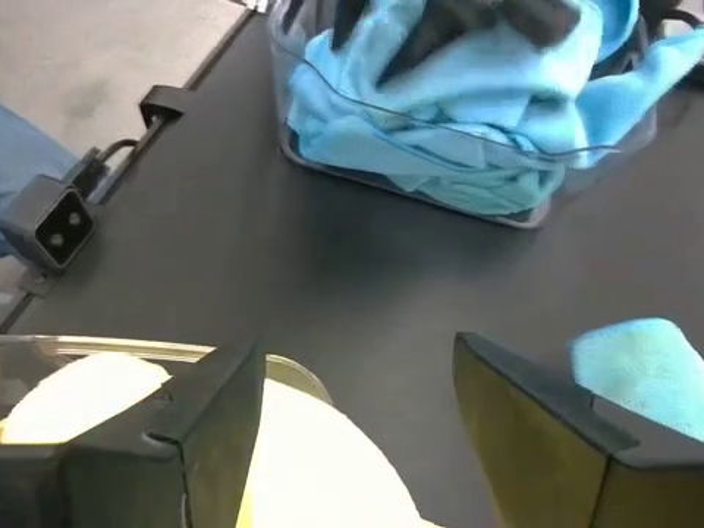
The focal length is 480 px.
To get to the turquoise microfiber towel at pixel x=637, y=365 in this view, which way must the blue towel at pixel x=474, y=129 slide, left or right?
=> right
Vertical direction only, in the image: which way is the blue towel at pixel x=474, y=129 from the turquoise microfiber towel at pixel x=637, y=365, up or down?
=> up
